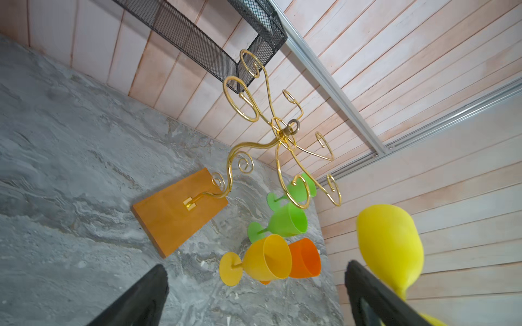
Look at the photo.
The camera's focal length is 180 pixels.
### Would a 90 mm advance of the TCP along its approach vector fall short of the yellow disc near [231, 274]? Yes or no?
yes

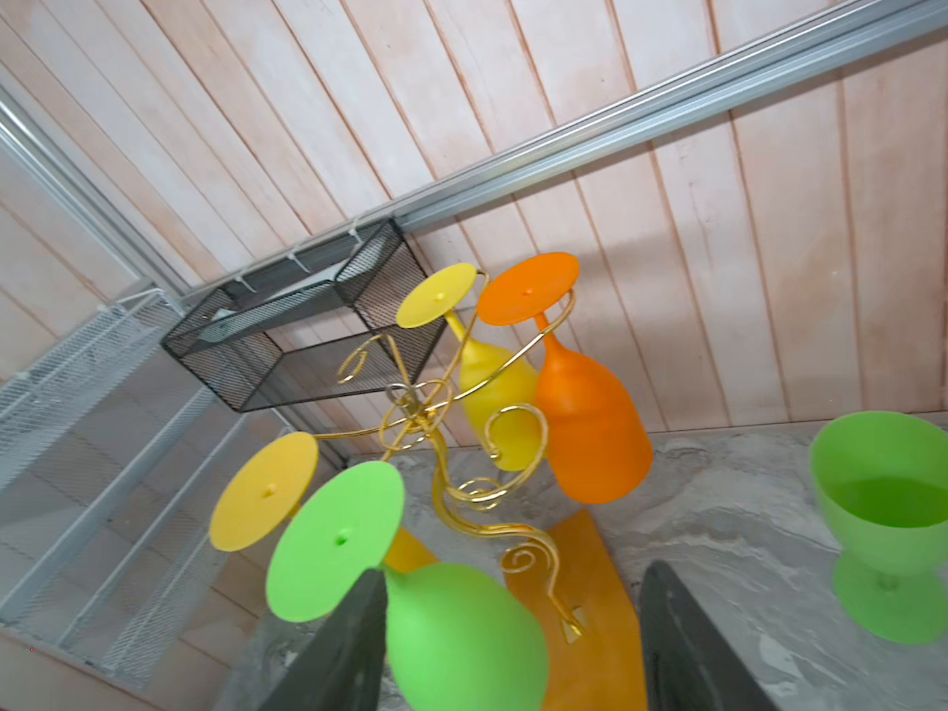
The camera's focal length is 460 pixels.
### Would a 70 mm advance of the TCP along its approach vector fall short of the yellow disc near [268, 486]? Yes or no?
yes

